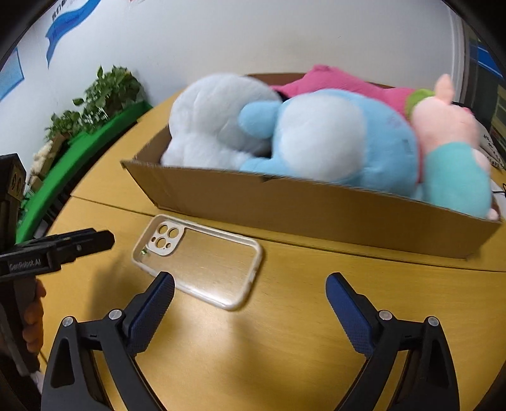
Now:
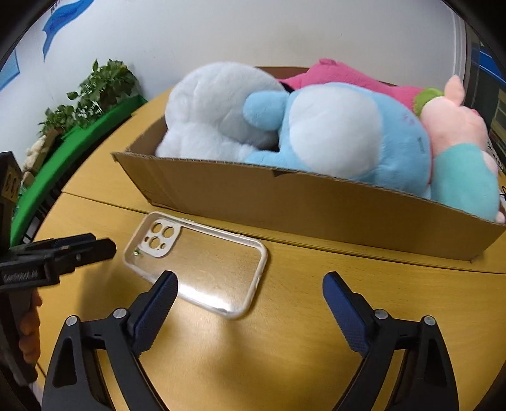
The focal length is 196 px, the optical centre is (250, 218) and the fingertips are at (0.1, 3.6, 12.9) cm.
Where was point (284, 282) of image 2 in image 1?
[280, 279]
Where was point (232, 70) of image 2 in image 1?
[229, 82]
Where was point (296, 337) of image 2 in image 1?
[290, 329]
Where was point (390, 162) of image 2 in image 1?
[375, 164]
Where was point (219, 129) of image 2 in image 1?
[218, 138]
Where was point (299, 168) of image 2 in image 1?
[287, 173]
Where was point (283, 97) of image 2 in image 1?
[276, 107]
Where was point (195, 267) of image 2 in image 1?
[197, 264]
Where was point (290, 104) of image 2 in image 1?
[281, 113]
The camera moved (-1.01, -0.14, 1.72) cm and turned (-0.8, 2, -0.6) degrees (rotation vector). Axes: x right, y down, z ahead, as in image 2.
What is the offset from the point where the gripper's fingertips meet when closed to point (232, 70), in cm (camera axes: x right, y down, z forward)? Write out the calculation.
Same point in image 1: (229, 82)
Lens distortion: too large to triangulate
Depth by eye ≈ 16.4 cm
Right of the camera ≈ -1.9 cm
Down from the camera ≈ -15.7 cm
From the fingertips = (right, down, depth) - fingertips = (-1.9, -15.7, 16.4) - (0.1, 3.6, 12.9) = (-2.0, -19.3, 3.5) cm
Between the fingers? no
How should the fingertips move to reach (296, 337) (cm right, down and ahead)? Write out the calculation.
Same point in image 1: (290, 329)
Lens distortion: too large to triangulate
Depth by eye ≈ 12.7 cm
Right of the camera ≈ 3.6 cm
Down from the camera ≈ 9.2 cm
From the fingertips = (right, down, depth) - fingertips = (3.6, 9.2, 12.7) - (0.1, 3.6, 12.9) = (3.5, 5.6, -0.2) cm
Between the fingers? no
